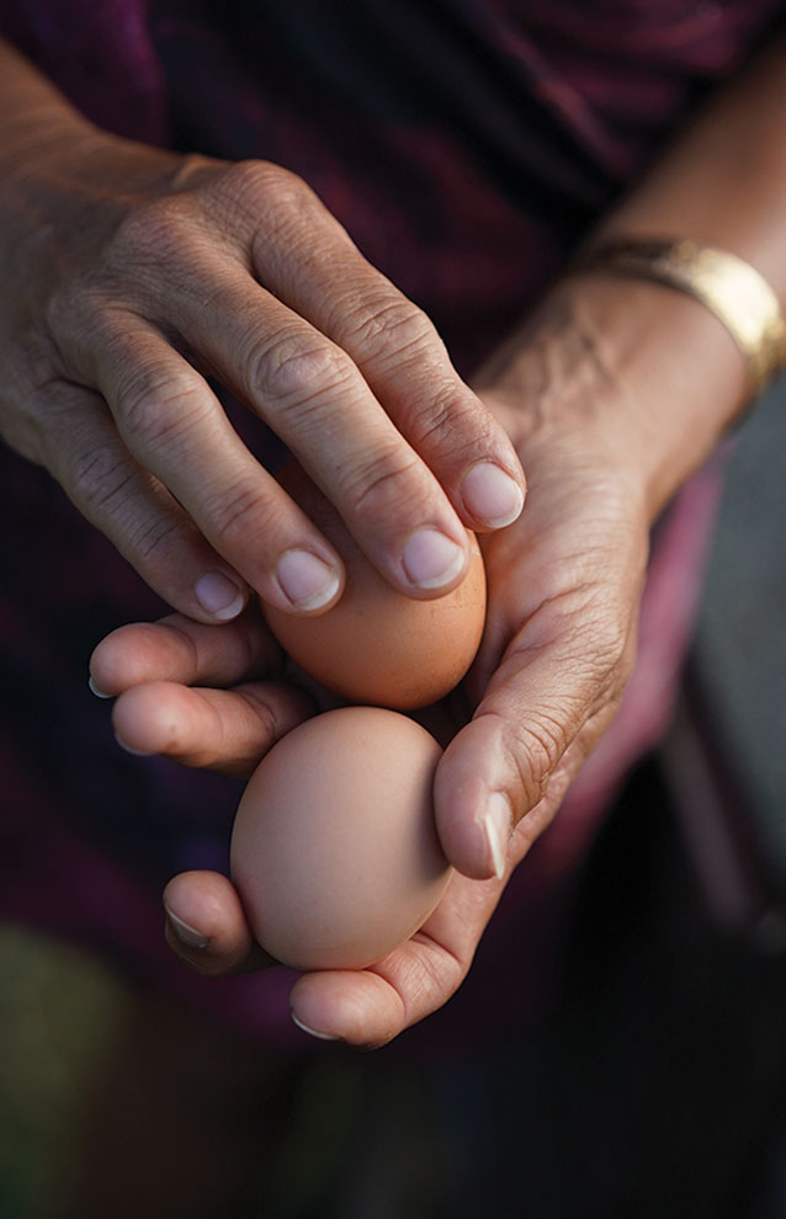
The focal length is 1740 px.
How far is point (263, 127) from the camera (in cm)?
41.8
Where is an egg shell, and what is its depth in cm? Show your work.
Position in the image: (341, 840)
Edge pixels: (309, 968), (371, 707)
Size in pixels = sqrt((371 - 309)^2 + (968 - 707)^2) = 268 px
Physical size: about 5.3 cm
Depth = focal length * physical size / size in pixels = 1740 * 5.3 / 268 = 34.4 cm
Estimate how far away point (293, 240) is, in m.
0.345
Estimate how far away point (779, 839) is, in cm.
48.4
